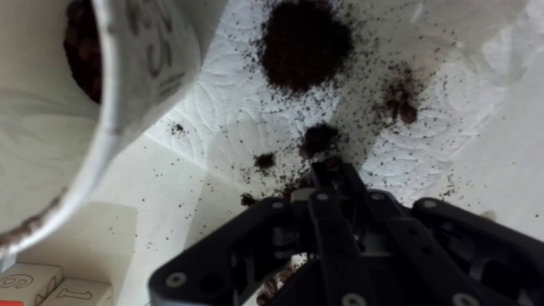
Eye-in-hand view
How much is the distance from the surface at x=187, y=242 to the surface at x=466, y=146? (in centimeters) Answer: 16.8
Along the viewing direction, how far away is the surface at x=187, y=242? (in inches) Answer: 7.4
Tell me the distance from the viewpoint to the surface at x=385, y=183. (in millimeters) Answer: 175
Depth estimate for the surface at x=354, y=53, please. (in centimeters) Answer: 15.5
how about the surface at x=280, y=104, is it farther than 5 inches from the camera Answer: yes
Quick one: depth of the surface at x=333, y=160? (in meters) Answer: 0.171
